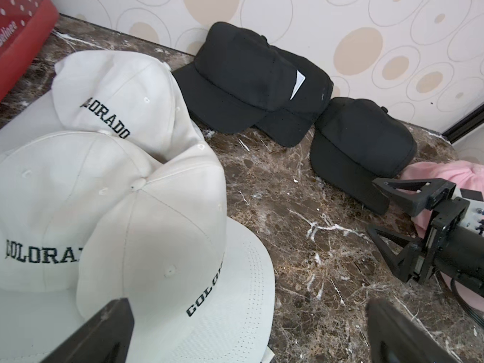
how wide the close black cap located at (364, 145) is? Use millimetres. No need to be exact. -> About 182 millimeters, judging by the image.
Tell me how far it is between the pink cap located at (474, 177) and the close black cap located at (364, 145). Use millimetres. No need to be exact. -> Estimated: 189 millimeters.
